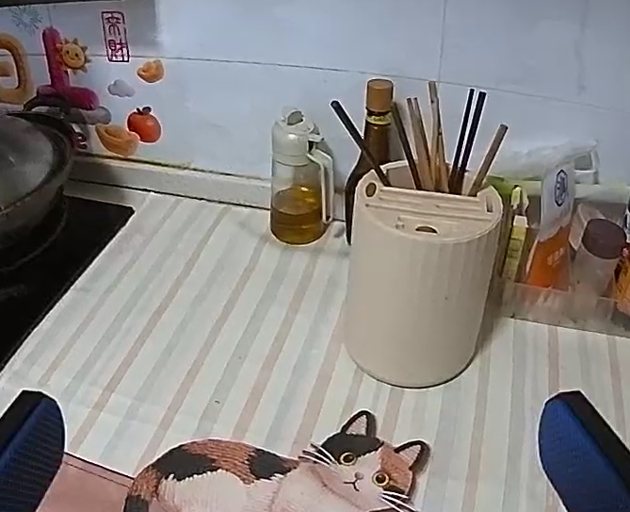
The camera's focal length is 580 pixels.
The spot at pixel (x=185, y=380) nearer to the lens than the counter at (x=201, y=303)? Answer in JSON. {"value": true}
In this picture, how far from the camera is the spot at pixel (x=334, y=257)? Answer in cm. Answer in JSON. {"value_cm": 77.9}
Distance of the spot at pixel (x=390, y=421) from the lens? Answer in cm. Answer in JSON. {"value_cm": 58.7}
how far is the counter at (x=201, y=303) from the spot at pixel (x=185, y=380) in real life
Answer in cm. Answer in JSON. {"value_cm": 12.3}
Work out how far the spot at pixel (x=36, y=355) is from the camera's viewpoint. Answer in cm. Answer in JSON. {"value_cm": 63.5}
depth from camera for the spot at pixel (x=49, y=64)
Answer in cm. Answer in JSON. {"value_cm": 83.1}
